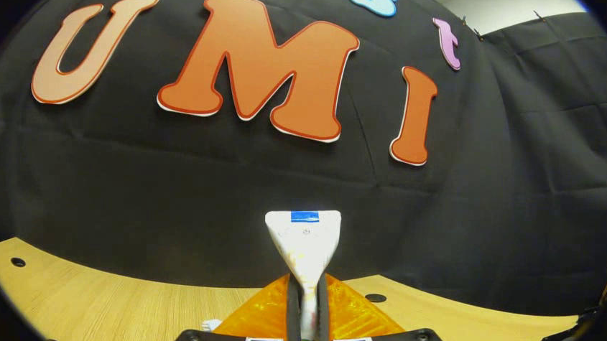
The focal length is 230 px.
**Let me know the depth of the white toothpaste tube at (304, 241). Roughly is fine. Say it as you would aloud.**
Twelve centimetres.

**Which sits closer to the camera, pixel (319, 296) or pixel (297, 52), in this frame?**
Pixel (319, 296).

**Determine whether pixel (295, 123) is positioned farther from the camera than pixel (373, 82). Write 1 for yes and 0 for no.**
0

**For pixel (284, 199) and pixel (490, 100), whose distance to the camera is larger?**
Pixel (490, 100).

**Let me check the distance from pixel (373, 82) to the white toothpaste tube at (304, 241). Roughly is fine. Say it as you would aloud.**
Fifty-seven centimetres.

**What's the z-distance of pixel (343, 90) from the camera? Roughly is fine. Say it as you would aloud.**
Fifty-two centimetres.

